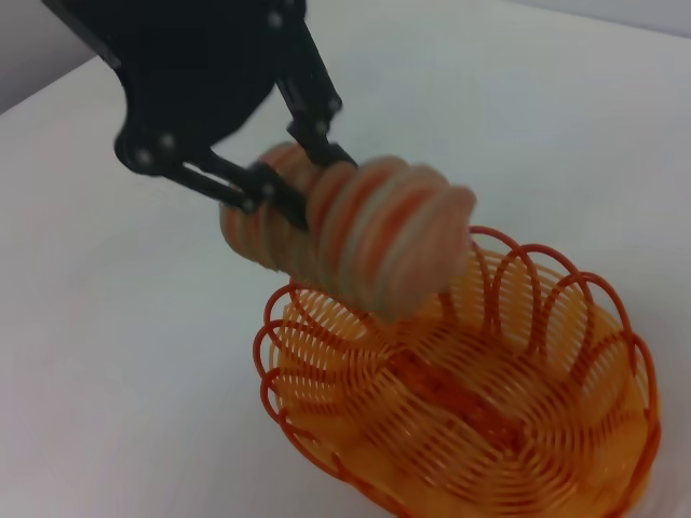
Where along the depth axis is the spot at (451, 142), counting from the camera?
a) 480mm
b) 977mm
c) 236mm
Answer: a)
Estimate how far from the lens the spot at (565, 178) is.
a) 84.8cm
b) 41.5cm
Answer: b)
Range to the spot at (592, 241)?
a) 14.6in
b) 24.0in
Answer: a)
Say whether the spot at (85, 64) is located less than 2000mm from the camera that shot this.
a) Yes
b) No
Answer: a)
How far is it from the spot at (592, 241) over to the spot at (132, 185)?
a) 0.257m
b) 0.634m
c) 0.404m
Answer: c)
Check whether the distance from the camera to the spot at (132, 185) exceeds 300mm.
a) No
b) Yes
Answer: b)
